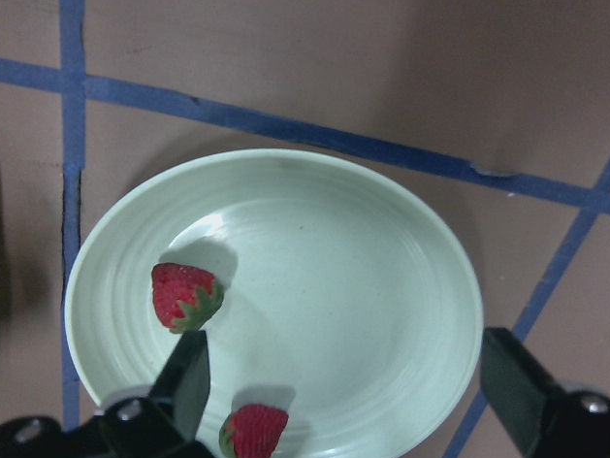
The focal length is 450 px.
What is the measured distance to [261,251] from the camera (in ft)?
0.713

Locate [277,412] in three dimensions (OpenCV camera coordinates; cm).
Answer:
(-1.5, 10.4, 25.7)

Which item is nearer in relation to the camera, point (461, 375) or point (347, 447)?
point (461, 375)

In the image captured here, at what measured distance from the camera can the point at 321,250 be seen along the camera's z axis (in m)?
0.217

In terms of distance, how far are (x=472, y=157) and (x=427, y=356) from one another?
10.5 cm

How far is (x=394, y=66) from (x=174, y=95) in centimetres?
9.2

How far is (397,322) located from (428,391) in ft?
0.141

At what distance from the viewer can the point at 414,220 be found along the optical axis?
19.3cm

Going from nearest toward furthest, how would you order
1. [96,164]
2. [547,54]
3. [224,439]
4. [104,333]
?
[547,54]
[96,164]
[104,333]
[224,439]

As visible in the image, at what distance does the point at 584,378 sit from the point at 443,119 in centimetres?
17.9

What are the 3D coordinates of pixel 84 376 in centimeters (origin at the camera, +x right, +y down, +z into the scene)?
(-10.9, 7.3, 22.5)

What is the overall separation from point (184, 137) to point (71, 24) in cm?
6.0

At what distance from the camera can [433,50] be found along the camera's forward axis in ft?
0.594

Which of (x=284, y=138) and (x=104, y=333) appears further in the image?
(x=104, y=333)

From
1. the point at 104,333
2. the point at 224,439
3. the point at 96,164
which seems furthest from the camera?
the point at 224,439

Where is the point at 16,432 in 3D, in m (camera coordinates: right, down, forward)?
(-0.057, 0.040, 0.090)

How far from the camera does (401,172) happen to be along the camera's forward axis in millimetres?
204

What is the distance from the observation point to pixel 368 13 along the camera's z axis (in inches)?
6.90

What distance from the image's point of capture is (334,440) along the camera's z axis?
0.262 meters

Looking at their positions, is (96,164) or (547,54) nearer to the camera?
(547,54)

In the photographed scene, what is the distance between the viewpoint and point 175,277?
204 mm

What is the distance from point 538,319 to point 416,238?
95 mm

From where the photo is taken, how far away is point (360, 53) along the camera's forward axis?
182 mm
